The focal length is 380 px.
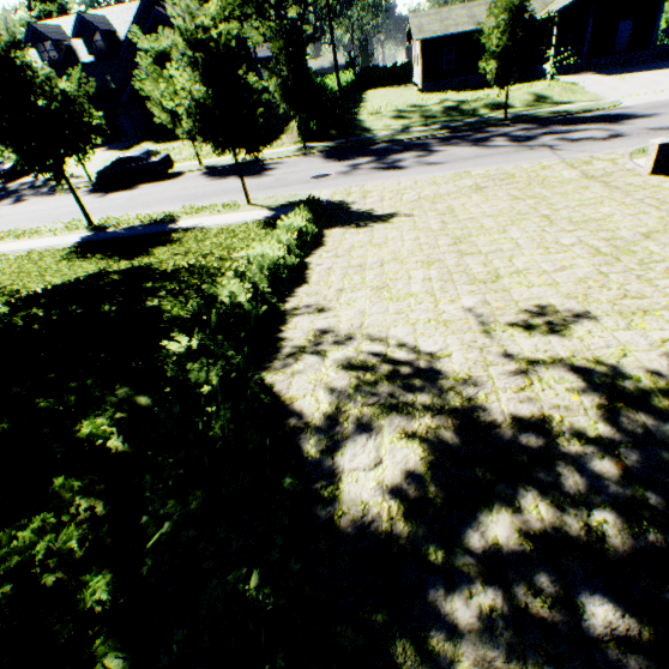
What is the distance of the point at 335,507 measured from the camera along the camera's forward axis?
328 cm

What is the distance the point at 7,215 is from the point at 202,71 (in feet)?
58.1

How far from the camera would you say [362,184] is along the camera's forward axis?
51.1 feet

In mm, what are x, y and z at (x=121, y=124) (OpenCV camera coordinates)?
(-22073, -21970, 40981)

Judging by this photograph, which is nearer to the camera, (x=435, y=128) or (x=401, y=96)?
(x=435, y=128)

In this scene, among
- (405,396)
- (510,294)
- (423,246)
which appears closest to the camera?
(405,396)

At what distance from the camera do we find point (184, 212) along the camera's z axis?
52.5 feet

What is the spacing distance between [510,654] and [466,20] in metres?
44.8

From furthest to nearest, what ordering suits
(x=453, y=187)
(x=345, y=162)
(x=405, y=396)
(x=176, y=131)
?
(x=176, y=131), (x=345, y=162), (x=453, y=187), (x=405, y=396)

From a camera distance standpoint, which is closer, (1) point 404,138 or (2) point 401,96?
(1) point 404,138

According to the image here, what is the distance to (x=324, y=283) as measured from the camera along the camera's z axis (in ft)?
24.5

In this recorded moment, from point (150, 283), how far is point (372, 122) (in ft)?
84.5

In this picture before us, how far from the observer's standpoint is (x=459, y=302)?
585 centimetres

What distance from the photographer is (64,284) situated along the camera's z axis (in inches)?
373

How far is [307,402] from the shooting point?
438 centimetres

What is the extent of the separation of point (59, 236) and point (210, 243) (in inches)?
347

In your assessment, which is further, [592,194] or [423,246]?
[592,194]

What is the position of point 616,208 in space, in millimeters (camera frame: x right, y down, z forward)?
(6716, -3009, 8769)

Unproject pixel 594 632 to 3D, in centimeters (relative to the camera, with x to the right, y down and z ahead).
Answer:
(159, 182, 228)

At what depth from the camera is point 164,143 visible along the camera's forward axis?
35.2m

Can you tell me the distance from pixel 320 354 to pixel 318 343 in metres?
0.30

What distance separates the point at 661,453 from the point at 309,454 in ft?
10.1

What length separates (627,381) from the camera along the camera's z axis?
378 centimetres
